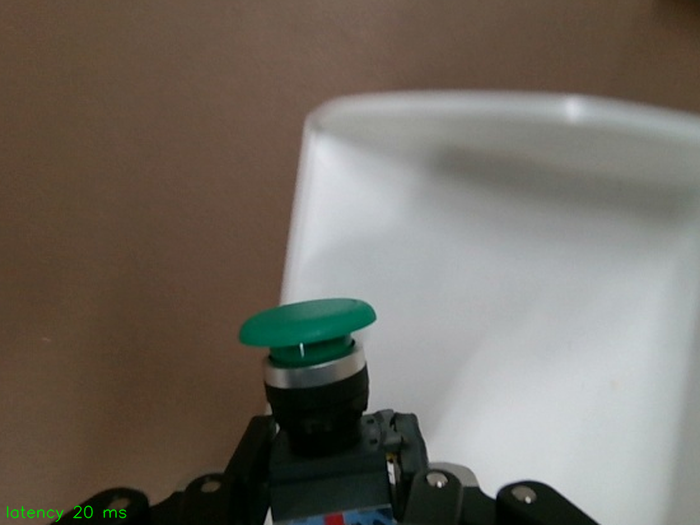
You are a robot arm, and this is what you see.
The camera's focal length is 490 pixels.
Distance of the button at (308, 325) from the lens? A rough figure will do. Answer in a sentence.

I'd say 132 millimetres.

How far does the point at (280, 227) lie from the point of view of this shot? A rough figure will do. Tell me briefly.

266 millimetres.

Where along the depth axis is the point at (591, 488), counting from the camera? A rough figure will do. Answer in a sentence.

I'd estimate 250 millimetres.

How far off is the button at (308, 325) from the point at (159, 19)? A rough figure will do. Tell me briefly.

Approximately 208 millimetres.

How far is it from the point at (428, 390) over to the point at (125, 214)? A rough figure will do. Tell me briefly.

Approximately 182 millimetres.

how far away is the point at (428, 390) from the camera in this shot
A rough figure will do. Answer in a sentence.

It's 252 millimetres away.

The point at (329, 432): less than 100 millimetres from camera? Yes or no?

no

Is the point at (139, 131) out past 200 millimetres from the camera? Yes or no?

yes

